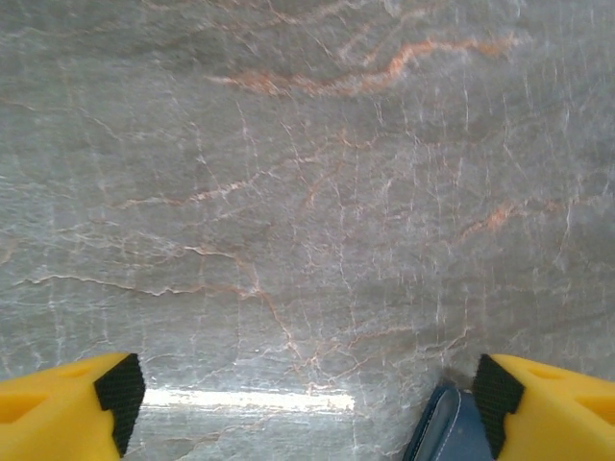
How far do you reckon point [379, 213] is from point [573, 55] in centimeters? Number only. -> 16.5
How far do you reckon point [281, 397] is from point [193, 361] in centimeters? Number only. -> 5.3
How far do you reckon point [109, 442] is from point [73, 118] in centimeters? Number only. -> 13.2
what depth is point [573, 55] at
Measure in centimeters. Number only. -> 23.5
Which sits in front relative to the camera, point [73, 118] or point [379, 213]? -> point [73, 118]
I need to know which of point [495, 46] and point [109, 442] is farther from the camera. -> point [495, 46]
Estimate the camera's range to point [193, 361]. Measure in centimeters. Number only. -> 18.7
Please tell me the depth of point [281, 397] as seen from the camera. Measure in centimeters. Number only. -> 20.5
